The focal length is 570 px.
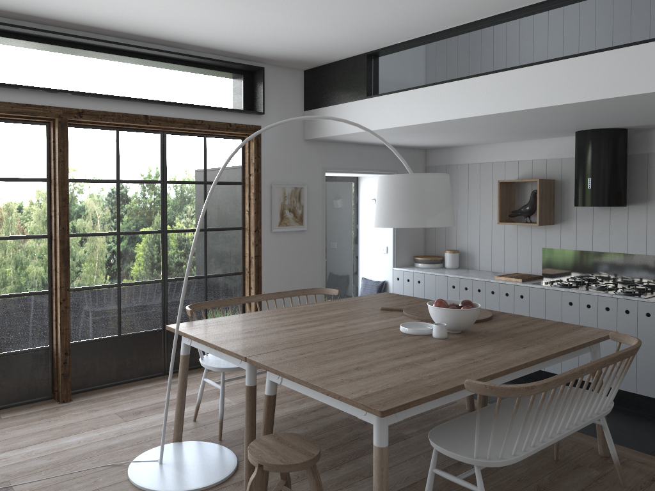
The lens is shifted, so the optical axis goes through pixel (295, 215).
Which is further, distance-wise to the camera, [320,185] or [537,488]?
[320,185]

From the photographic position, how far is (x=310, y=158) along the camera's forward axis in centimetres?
577

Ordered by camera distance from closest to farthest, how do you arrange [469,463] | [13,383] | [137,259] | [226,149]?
[469,463] → [13,383] → [137,259] → [226,149]

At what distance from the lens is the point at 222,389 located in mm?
3672

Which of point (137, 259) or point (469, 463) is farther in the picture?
point (137, 259)

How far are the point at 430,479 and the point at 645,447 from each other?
2199mm

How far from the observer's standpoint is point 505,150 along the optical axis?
6.04 meters

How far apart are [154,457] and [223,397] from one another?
1.78 ft

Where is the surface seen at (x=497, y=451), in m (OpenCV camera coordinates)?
(0.88, 1.02, 2.44)

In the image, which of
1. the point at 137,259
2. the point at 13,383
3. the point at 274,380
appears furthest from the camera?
the point at 137,259

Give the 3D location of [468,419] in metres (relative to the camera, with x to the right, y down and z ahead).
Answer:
(0.86, 1.01, 2.79)

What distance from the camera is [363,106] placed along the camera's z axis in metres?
5.04

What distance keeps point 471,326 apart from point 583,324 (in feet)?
6.31

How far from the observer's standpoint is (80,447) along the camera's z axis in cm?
354

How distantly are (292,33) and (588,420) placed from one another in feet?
10.8

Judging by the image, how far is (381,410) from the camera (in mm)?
2131

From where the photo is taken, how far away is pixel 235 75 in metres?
5.34

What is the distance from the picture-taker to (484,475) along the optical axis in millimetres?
3164

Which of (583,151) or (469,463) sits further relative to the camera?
(583,151)

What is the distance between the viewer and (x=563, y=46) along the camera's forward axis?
3.69 meters

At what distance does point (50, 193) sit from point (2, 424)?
169 centimetres

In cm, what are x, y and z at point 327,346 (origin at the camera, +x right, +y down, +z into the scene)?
(18, 71, 307)

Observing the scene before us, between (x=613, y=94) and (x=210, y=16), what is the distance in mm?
2668
